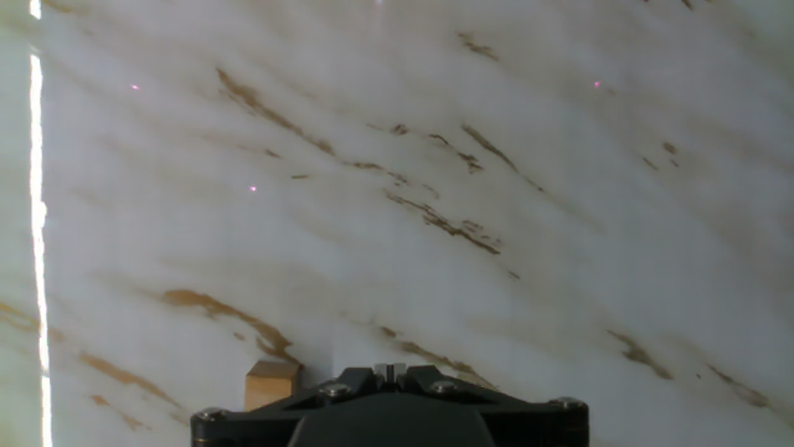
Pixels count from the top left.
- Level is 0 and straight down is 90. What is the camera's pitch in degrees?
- 87 deg
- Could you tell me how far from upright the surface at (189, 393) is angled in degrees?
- 90 deg
